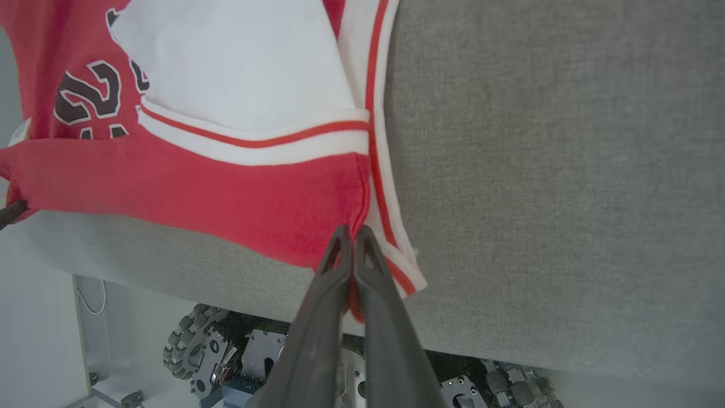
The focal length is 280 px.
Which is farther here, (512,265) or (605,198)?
(512,265)

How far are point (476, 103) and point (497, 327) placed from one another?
0.342ft

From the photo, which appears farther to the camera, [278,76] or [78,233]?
[78,233]

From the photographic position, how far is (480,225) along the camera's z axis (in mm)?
120

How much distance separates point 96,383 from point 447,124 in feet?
5.00

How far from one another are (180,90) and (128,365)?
117.6 cm

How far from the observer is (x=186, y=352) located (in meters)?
0.49

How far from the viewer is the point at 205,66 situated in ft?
0.47

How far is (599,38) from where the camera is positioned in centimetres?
9.0

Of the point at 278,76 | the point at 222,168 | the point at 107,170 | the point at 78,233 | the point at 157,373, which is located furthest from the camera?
the point at 157,373

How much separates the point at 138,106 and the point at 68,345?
1.22 m

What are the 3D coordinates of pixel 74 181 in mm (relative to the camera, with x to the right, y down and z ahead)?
(-218, -18, 204)

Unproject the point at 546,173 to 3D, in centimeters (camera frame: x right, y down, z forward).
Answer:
(7.1, -1.2, 10.5)

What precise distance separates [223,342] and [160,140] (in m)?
0.45

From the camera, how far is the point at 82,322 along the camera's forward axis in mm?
1005

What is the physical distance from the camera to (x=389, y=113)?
117 mm

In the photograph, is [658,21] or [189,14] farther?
[189,14]

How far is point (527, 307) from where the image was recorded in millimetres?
124

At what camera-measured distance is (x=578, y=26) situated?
0.09m

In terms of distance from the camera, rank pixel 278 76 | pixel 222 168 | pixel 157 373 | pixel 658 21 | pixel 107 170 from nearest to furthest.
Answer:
pixel 658 21 → pixel 278 76 → pixel 222 168 → pixel 107 170 → pixel 157 373

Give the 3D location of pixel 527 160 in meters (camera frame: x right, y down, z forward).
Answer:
(0.064, -0.017, 0.106)

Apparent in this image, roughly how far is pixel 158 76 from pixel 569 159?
209mm

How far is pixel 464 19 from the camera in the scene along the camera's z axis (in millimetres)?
105
